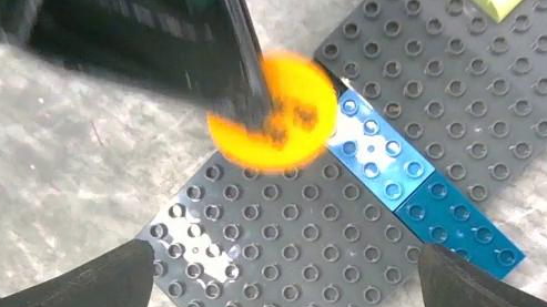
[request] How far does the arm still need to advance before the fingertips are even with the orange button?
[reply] 46 mm
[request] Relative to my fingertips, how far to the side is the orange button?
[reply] left 3 mm
